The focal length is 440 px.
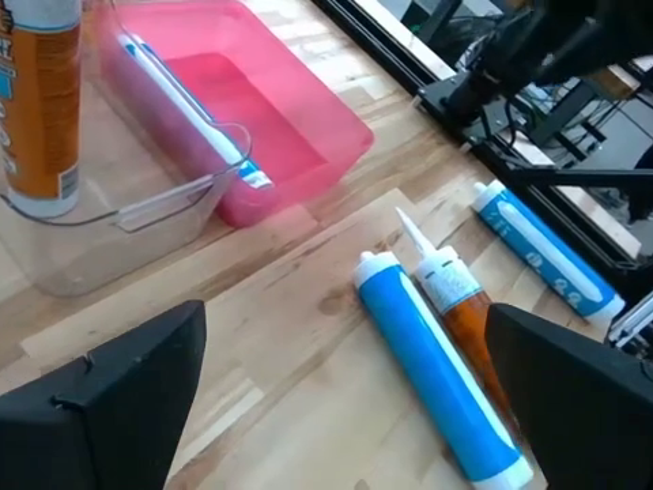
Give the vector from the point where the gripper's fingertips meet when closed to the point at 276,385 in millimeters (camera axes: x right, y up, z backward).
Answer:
(-47, -93, -242)

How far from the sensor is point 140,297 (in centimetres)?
34.3

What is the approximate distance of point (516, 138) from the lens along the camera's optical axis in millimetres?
789

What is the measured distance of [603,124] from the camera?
3182mm

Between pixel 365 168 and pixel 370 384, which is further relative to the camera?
pixel 365 168

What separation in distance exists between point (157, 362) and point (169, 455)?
22 millimetres

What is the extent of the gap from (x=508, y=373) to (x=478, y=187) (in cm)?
57.1

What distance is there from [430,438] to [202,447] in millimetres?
197

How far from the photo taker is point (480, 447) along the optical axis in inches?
13.94

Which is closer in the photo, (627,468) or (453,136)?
(627,468)

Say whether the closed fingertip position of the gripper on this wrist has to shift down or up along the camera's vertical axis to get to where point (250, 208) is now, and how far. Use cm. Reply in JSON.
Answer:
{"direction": "up", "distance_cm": 5.3}

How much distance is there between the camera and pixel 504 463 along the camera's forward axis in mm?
348

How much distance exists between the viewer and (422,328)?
1.274 feet

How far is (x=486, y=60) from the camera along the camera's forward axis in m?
0.610

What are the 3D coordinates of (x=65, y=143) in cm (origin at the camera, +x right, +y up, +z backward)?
(-17.8, 6.9, -29.5)

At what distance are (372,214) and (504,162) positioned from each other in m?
0.301

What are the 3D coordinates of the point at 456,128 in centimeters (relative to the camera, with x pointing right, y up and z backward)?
(20.8, 18.7, -71.2)

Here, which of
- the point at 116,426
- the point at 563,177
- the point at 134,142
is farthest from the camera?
the point at 563,177

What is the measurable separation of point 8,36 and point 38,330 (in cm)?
18.7

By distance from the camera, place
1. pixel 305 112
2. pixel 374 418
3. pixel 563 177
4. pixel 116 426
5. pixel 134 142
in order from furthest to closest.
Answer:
pixel 563 177 → pixel 305 112 → pixel 134 142 → pixel 374 418 → pixel 116 426

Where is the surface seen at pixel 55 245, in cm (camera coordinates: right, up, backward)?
(-16.2, 0.0, -25.7)

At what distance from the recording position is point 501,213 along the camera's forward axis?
1.945ft

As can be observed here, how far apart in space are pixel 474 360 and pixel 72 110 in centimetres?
40.1

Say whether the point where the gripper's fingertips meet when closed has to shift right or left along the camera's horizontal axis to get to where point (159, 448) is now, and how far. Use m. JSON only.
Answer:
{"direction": "left", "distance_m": 0.039}

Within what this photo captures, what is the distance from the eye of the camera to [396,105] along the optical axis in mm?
695

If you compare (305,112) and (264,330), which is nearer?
(264,330)

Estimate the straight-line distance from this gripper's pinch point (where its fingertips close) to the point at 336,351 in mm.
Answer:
294
